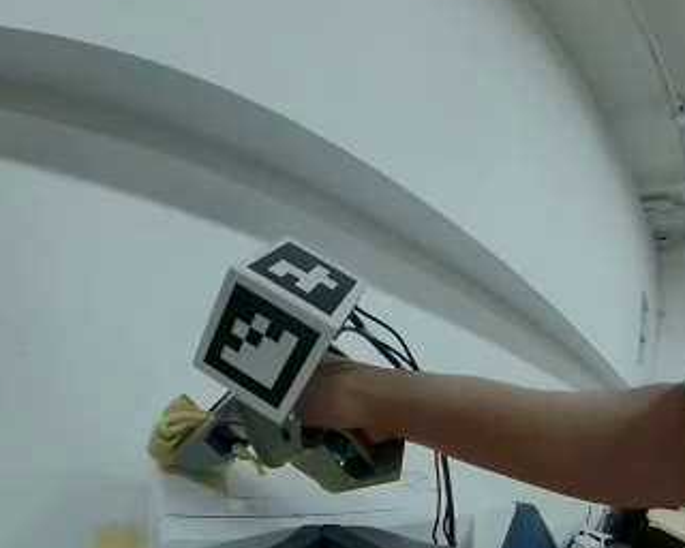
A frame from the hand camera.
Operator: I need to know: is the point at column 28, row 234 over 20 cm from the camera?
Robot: yes
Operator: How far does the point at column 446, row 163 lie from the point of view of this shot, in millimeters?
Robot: I'd say 838 mm.
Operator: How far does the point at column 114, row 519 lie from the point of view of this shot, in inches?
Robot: The camera is 14.7 in from the point at column 114, row 519.
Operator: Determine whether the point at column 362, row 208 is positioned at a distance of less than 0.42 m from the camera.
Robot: no
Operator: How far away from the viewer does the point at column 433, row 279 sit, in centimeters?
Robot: The depth is 97.7 cm.
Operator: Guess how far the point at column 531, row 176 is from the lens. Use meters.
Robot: Estimated at 1.152 m.
